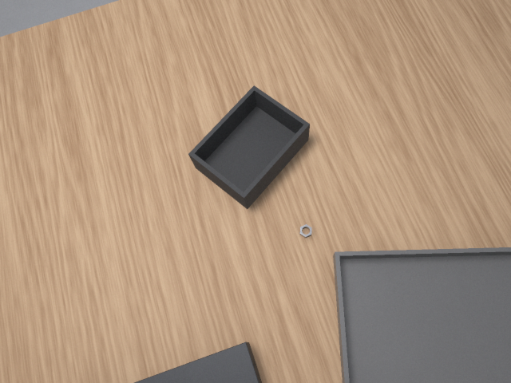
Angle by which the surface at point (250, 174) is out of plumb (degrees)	90
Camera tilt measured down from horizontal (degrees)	70
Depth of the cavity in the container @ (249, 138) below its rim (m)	0.03
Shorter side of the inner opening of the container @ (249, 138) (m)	0.06
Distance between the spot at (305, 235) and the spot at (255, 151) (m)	0.09
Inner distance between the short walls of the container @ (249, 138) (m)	0.08
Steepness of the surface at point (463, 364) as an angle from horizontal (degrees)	0
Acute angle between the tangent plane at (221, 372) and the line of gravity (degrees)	90
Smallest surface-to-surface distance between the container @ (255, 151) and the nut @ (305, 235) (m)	0.05
